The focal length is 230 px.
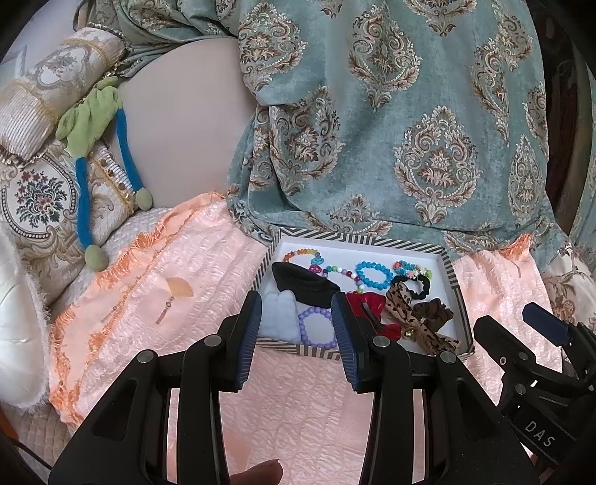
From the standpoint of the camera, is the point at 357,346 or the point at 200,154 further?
the point at 200,154

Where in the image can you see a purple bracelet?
[317, 328]

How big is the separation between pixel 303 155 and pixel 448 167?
326mm

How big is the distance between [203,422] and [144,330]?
34.5 cm

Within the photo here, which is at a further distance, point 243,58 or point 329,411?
point 243,58

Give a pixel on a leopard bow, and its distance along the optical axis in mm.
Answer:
[414, 321], 286 mm

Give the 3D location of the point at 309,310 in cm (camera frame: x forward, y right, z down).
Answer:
(33.1, 2.1, 9.8)

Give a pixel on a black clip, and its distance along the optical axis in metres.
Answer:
(304, 284), 0.335 metres

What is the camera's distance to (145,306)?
13.04 inches

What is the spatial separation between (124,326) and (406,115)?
0.679 m

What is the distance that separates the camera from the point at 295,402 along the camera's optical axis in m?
0.228

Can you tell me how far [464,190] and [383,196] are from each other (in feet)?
0.657

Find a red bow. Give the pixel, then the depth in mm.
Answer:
(367, 304), 306 mm

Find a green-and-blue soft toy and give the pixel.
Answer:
(93, 123)

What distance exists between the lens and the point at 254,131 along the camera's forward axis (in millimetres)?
442

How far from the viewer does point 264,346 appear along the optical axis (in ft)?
0.921

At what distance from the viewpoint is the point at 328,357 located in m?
0.267

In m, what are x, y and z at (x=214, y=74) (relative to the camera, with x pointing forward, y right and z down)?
(0.435, -0.202, -0.426)

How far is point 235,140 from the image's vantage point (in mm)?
520

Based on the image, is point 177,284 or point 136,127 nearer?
point 177,284

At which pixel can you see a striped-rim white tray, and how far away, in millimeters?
(453, 284), 323 millimeters

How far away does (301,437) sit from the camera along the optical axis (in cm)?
19.0

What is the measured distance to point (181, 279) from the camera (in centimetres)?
38.9
